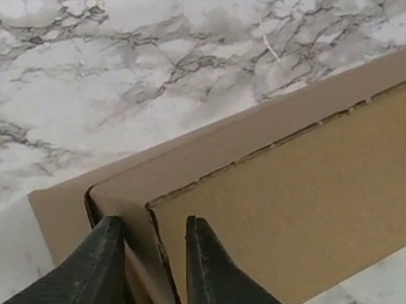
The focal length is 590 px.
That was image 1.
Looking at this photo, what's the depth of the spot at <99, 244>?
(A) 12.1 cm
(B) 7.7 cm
(A)
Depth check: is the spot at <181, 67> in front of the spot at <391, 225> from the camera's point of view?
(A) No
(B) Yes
(A)
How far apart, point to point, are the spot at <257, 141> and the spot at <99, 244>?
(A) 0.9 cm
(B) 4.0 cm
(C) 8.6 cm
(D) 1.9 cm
(C)
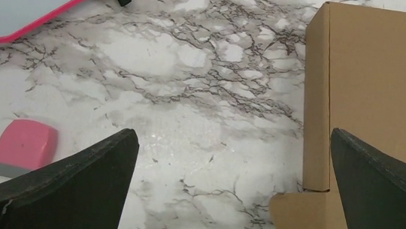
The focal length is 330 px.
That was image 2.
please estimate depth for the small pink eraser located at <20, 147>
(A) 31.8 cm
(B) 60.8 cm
(A)
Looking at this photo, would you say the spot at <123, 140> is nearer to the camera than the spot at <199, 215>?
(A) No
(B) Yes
(B)
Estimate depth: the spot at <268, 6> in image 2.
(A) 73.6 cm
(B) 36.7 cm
(B)
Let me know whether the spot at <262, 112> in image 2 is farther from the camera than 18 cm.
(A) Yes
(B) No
(A)
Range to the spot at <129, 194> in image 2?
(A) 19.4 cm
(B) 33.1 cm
(B)
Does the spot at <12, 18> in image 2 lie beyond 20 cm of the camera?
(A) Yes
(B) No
(A)
